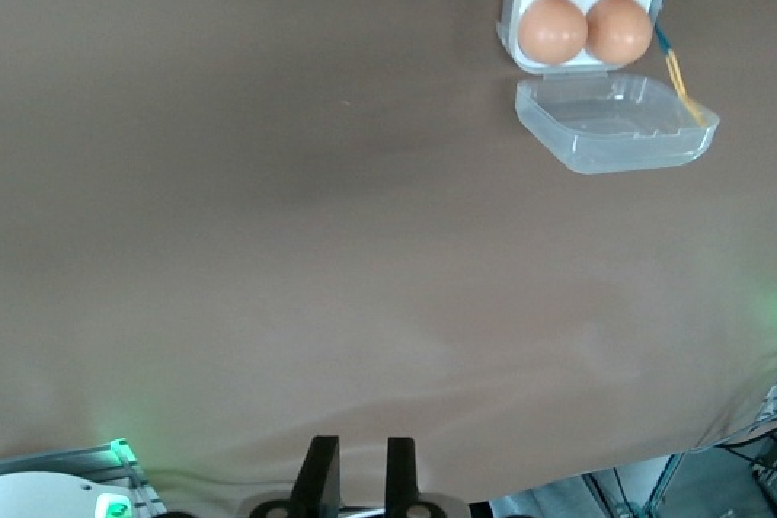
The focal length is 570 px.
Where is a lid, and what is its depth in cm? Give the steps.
Pixel: (603, 121)
Endpoints: (521, 122), (718, 122)
Span in the image = 718 - 521 = 197 px
Physical span ~ 12.0 cm
Depth = focal length * physical span / span in the image = 570 * 12.0 / 197 = 34.7 cm
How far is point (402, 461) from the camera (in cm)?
14.6
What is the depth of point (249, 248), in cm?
46.6
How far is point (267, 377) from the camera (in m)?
0.563
